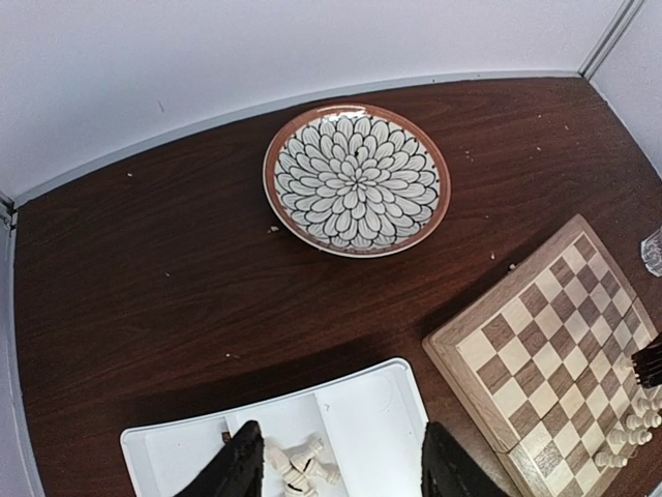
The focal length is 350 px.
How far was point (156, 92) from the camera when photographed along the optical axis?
0.365m

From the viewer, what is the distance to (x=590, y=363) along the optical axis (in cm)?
31.3

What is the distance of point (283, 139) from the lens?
0.379m

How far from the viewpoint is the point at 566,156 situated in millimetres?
464

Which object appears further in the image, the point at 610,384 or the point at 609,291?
the point at 609,291

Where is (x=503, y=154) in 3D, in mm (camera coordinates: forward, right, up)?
(446, 232, 148)

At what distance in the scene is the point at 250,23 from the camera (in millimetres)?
334

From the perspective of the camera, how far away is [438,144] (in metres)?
0.439

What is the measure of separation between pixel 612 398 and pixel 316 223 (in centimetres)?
40.3

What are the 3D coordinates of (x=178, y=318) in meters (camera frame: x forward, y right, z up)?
(0.325, -0.165, -0.061)

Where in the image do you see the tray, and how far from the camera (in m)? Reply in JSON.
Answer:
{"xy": [383, 415], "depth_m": 0.303}

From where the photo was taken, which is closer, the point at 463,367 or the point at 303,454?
the point at 303,454

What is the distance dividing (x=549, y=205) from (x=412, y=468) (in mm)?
376

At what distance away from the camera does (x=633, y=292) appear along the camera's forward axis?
0.353 m

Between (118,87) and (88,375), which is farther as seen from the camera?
(118,87)

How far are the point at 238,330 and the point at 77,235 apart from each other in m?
0.249

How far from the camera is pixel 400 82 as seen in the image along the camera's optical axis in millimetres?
492

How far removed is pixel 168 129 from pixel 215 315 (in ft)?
0.915
